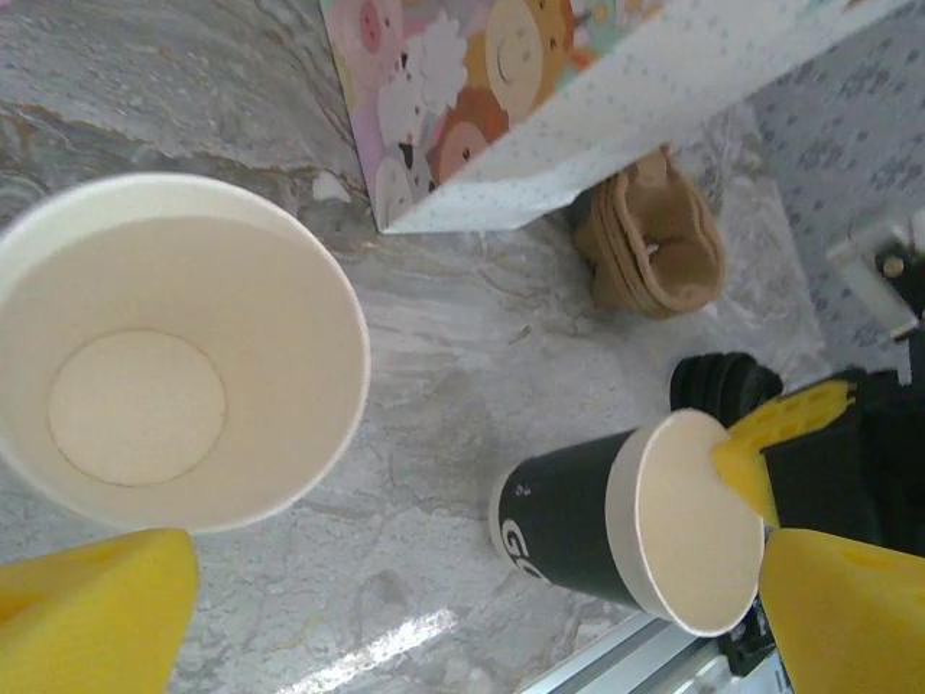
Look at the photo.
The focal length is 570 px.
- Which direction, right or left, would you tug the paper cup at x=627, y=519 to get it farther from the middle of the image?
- right
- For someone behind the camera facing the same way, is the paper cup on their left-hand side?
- no
